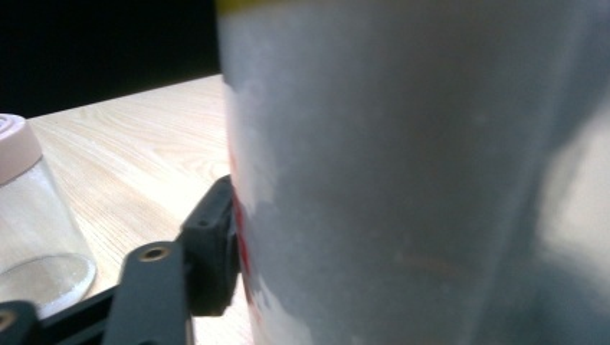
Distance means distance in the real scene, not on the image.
Between point (111, 236) and point (38, 222), the distance is 8 cm.
Depth comparison of point (97, 163) and point (111, 236): the farther is point (97, 163).
Depth comparison of point (104, 121) and point (45, 226): the farther is point (104, 121).
In camera coordinates, point (38, 222) has a depth of 14 cm.
